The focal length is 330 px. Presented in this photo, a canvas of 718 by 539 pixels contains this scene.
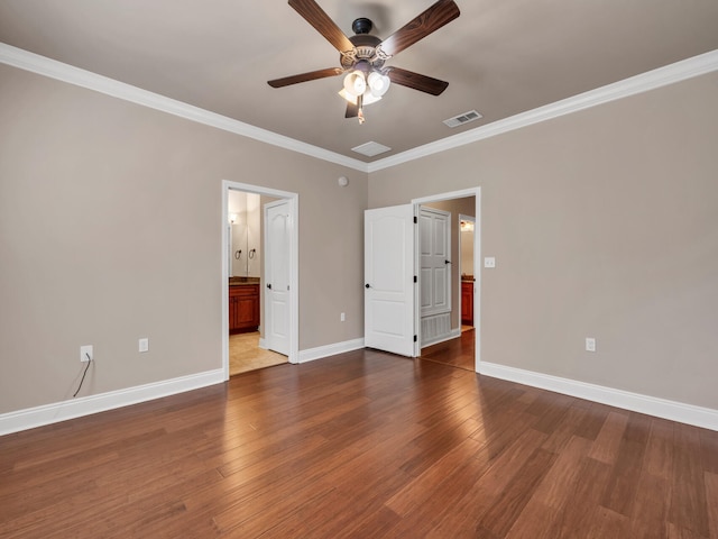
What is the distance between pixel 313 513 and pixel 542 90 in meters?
3.73

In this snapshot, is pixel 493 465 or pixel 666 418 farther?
pixel 666 418

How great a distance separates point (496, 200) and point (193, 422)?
373cm

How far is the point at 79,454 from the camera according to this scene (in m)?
2.21

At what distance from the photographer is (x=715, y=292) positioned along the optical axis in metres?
2.53

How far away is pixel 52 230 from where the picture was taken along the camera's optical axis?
2654mm

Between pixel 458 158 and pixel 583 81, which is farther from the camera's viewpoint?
pixel 458 158

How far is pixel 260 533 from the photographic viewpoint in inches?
60.9

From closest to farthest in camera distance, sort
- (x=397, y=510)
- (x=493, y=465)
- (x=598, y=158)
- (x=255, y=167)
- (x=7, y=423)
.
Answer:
(x=397, y=510) < (x=493, y=465) < (x=7, y=423) < (x=598, y=158) < (x=255, y=167)

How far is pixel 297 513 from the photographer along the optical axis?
1678 mm

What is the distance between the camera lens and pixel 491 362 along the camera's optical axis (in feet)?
12.3

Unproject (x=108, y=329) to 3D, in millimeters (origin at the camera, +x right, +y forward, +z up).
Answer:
(-2223, 2896, -532)

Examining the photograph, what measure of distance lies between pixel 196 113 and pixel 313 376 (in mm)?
3087

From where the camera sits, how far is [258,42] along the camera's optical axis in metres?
2.36

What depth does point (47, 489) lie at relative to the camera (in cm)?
187

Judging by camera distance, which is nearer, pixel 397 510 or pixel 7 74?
pixel 397 510

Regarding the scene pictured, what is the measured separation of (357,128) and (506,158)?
1.73 m

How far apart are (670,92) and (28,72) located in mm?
5171

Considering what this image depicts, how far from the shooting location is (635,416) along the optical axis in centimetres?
274

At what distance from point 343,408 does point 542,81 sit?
11.1ft

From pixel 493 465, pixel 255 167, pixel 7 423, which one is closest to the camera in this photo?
pixel 493 465

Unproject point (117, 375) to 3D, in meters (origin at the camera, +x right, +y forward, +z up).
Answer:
(-2.17, 2.94, -0.95)

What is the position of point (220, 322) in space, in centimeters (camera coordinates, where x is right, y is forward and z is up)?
(-152, 359, -59)
